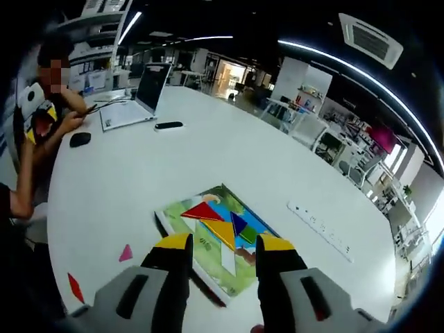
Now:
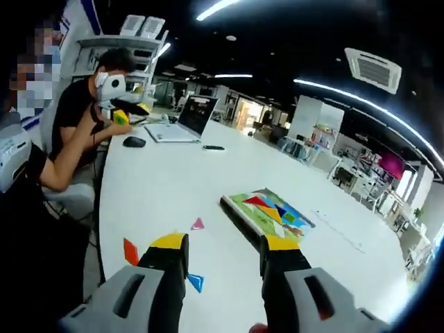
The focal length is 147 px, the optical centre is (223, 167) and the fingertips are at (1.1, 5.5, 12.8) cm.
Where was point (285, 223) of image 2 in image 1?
[240, 246]
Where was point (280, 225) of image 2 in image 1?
[231, 252]
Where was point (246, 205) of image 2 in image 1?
[186, 221]
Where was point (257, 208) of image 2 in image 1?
[201, 224]
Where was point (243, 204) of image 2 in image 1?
[181, 219]
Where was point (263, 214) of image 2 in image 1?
[208, 233]
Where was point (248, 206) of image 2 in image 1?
[188, 222]
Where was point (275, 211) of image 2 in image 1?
[228, 226]
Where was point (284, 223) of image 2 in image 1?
[238, 247]
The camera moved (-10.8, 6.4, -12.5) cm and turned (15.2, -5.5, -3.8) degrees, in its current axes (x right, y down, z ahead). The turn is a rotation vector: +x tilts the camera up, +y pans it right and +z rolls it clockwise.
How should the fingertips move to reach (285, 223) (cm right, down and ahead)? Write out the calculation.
Match in image 1: (240, 246)
Lens distortion: noticeable, but triangulation still works here
Without the rotation = (240, 246) rotated by (-15.2, 5.5, 3.8) degrees = (252, 310)
Shift in y = 310 - 223 = 87 px
Pixels from centre = 310 - 167 = 143 px
Depth = (focal length × move down - pixels from centre × move ahead) / shift = (147 × 6.4 - 143 × (-12.5)) / 87 = (940.8 - (-1787.5)) / 87 = 2728.3 / 87 = 31.4 cm
Right of the camera ≈ 14.9 cm
Down from the camera ≈ 13.6 cm
Offset = (right, down, depth) - fingertips = (14.9, 13.6, 31.4) - (1.1, 5.5, 12.8) = (13.8, 8.1, 18.6) cm
Between the fingers? no
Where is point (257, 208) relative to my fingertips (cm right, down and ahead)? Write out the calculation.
Match in image 1: (201, 224)
Lens distortion: small
Without the rotation = (201, 224) rotated by (-15.2, 5.5, 3.8) degrees = (207, 273)
Shift in y = 273 - 208 = 65 px
Pixels from centre = 273 - 167 = 106 px
Depth = (focal length × move down - pixels from centre × move ahead) / shift = (147 × 6.4 - 106 × (-12.5)) / 65 = (940.8 - (-1325)) / 65 = 2265.8 / 65 = 34.9 cm
Right of the camera ≈ 8.4 cm
Down from the camera ≈ 10.2 cm
Offset = (right, down, depth) - fingertips = (8.4, 10.2, 34.9) - (1.1, 5.5, 12.8) = (7.3, 4.7, 22.1) cm
Between the fingers? no
